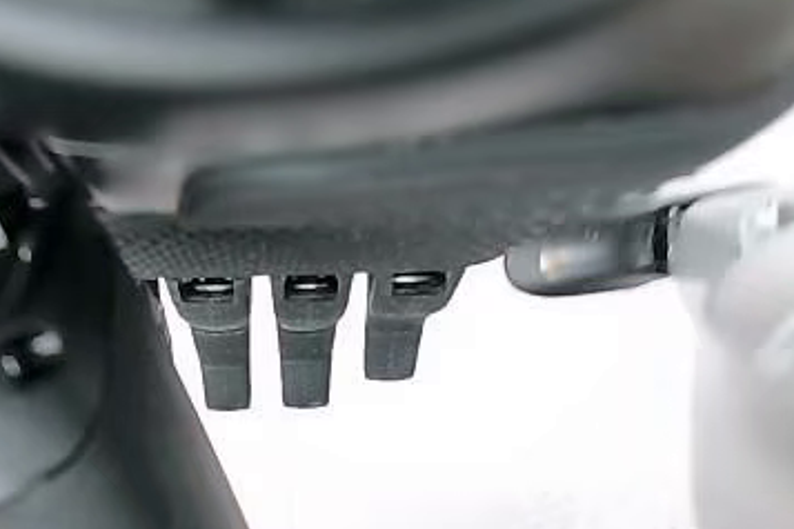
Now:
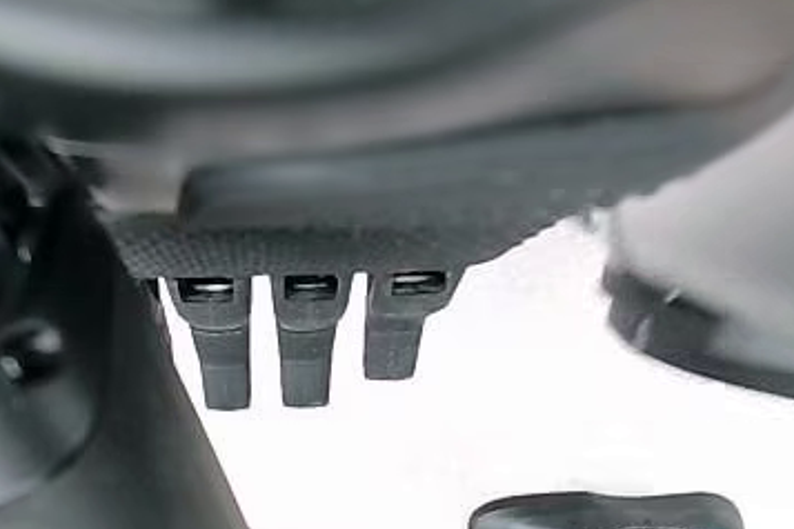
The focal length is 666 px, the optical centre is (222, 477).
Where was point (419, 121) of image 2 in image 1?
on the gripper
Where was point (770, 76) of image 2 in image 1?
on the gripper
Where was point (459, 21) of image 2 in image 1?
on the gripper
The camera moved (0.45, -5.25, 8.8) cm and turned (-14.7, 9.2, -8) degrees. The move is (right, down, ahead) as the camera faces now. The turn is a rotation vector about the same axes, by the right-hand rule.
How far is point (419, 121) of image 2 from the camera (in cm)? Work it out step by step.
In image 1: it moves with the camera, so can't triangulate
Depth ~ 5.0 cm
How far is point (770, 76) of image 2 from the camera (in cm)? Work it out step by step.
In image 1: it moves with the camera, so can't triangulate
Depth ~ 4.9 cm
